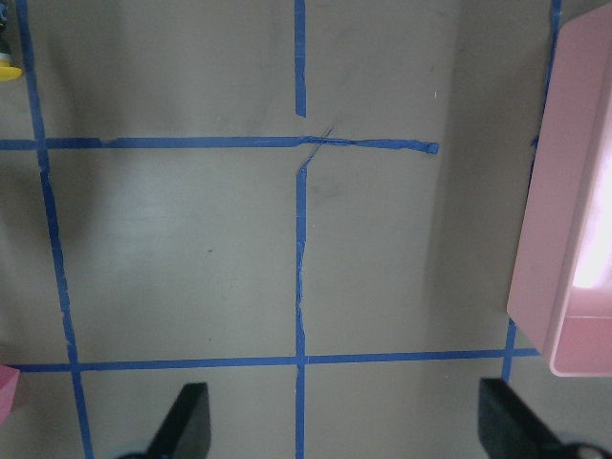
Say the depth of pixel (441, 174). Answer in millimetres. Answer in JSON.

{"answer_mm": 442}

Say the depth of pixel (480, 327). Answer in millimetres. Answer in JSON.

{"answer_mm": 489}

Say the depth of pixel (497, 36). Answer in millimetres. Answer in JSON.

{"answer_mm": 412}

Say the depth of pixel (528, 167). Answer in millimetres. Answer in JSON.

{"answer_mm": 446}

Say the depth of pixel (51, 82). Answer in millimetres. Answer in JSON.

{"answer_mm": 400}

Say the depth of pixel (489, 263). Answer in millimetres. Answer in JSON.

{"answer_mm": 470}

